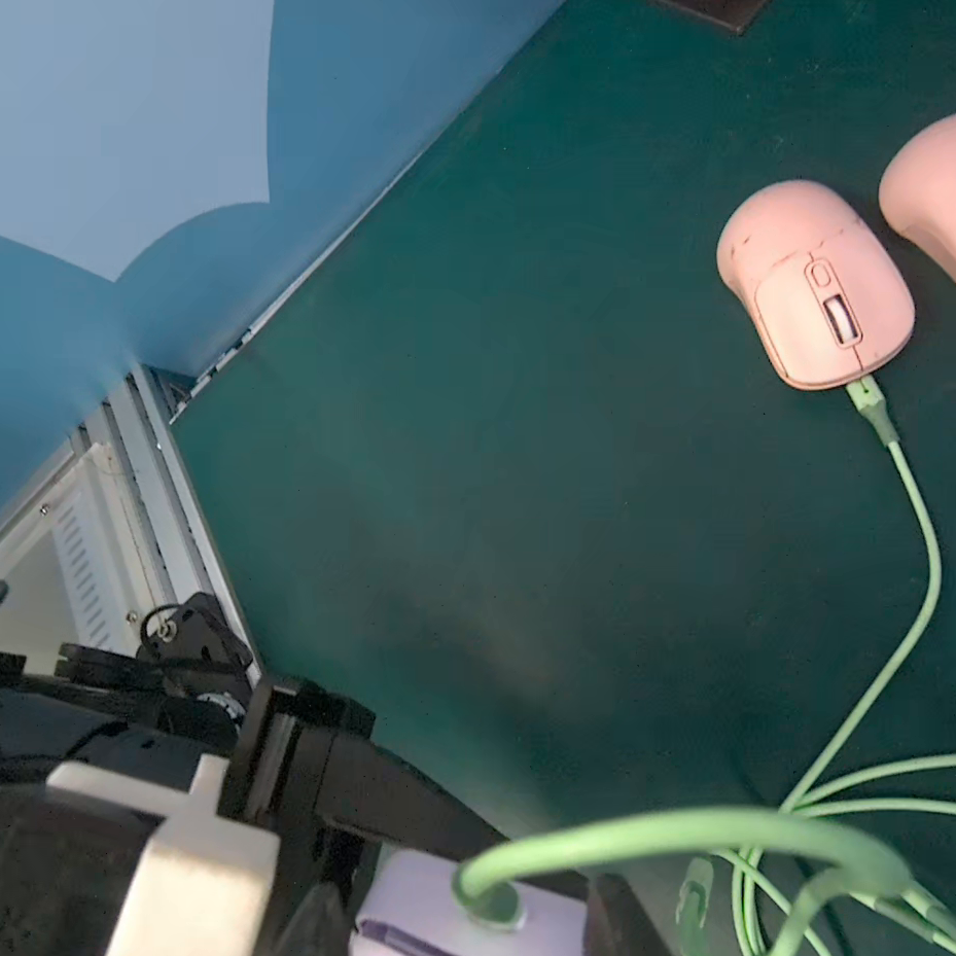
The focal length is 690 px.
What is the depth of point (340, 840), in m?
0.183
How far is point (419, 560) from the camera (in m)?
0.404
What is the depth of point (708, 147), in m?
0.394
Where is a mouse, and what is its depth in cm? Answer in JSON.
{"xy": [809, 270], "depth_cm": 31.1}
